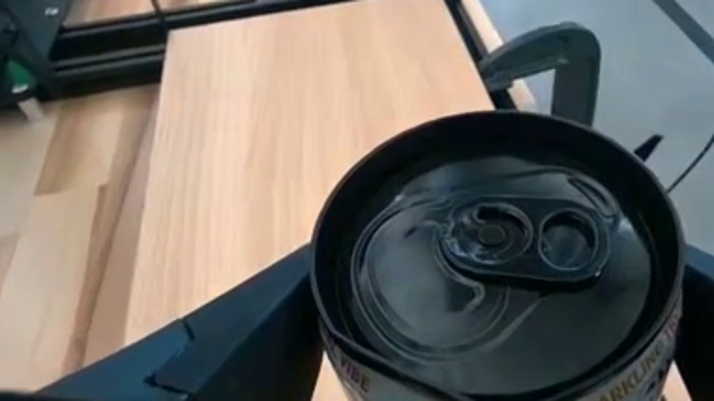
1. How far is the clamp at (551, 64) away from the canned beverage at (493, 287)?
34.5cm
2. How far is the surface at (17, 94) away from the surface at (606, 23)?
186.1cm
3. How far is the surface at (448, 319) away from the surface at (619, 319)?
2.3cm
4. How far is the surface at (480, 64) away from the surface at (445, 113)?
6.4cm
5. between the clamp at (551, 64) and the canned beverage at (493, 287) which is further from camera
The clamp is deeper.
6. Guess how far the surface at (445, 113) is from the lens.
34.8cm.
